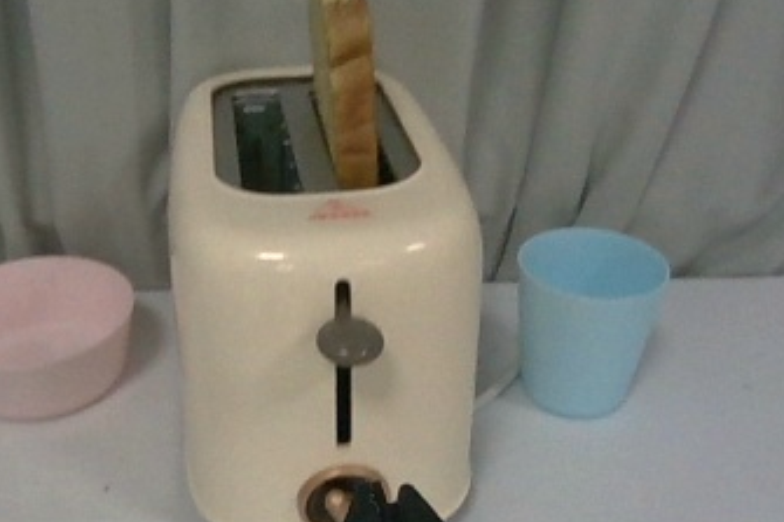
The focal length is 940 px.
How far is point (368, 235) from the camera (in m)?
0.349
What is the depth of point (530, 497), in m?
0.458
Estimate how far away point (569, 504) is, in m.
0.454
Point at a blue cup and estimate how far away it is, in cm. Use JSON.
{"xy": [581, 347], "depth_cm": 47.9}
